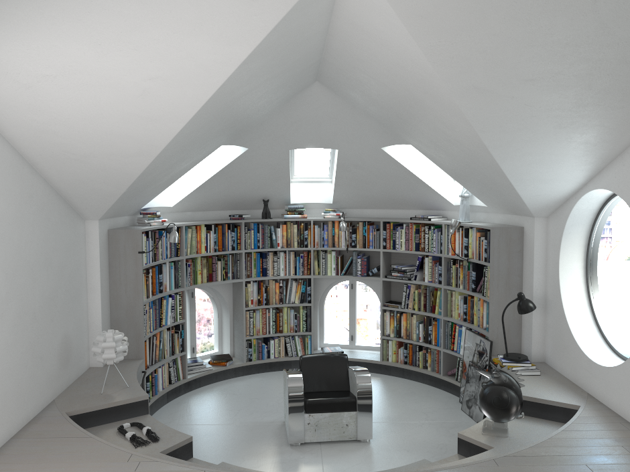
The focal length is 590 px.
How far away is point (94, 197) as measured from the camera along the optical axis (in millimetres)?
5256

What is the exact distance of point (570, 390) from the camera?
527 cm

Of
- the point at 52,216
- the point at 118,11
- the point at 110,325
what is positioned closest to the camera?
the point at 118,11

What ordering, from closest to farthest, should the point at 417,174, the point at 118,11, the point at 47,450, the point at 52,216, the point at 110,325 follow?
1. the point at 118,11
2. the point at 47,450
3. the point at 52,216
4. the point at 110,325
5. the point at 417,174

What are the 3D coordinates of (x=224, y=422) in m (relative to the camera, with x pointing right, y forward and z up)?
(-0.96, 6.32, -1.97)

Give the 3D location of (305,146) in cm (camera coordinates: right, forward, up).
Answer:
(-11, 697, 105)

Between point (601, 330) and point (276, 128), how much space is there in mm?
3807

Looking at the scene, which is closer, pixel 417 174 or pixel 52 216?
pixel 52 216

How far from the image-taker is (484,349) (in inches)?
252

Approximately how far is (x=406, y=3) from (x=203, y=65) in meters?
1.21

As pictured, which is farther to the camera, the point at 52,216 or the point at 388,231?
the point at 388,231

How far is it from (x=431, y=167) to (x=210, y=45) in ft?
14.1

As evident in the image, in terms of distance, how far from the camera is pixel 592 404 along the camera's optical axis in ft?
16.2

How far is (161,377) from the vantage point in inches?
267

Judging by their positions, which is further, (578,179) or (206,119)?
(578,179)

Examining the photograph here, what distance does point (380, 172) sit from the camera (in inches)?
285

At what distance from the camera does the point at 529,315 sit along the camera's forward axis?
6.14 metres

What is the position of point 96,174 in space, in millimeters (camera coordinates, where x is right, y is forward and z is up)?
(-1782, 4801, 502)

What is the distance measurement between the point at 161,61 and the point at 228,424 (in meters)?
4.15

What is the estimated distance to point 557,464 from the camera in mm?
3889

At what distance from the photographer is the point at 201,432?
6060mm

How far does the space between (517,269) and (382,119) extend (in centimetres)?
214

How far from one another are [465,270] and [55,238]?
4.39m
